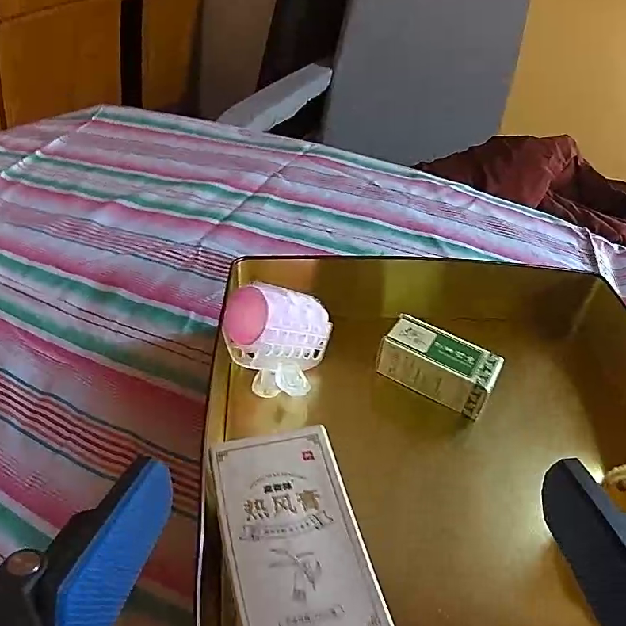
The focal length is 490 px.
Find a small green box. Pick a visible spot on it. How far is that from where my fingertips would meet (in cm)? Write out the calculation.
Where the fingertips would meet: at (354, 449), depth: about 13.1 cm
Small green box: at (438, 366), depth: about 28.5 cm
Ahead = object depth - fingertip depth = 28.5 - 13.1 = 15.4 cm
Right of the fingertips: about 5.0 cm
Down from the fingertips: about -0.9 cm
Total distance = sqrt(ahead^2 + right^2 + down^2) = sqrt(15.4^2 + 5.0^2 + (-0.9)^2) = 16.2 cm
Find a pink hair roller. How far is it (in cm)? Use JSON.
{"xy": [276, 330], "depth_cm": 25.3}
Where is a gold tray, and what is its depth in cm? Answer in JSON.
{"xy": [525, 314], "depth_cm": 36.4}
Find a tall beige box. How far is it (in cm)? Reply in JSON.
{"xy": [299, 548], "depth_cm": 16.6}
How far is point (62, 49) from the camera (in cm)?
74.3
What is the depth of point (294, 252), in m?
0.405
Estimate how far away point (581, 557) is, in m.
0.087
